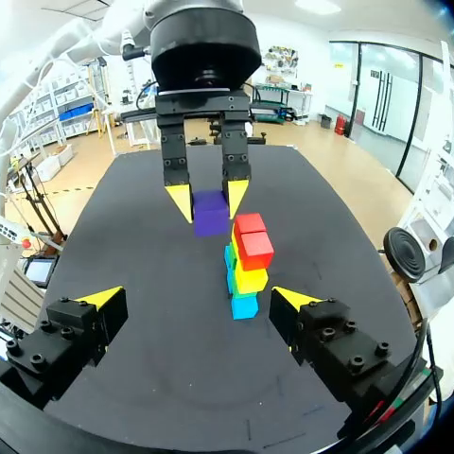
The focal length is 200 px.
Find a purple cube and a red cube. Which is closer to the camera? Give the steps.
Purple cube: at (211, 208), depth ≈ 17.3 cm
Red cube: at (254, 245), depth ≈ 20.4 cm
Depths: 17.3 < 20.4
Closer: purple cube
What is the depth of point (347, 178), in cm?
205.4
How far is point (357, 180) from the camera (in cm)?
202.9
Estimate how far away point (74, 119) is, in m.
3.405
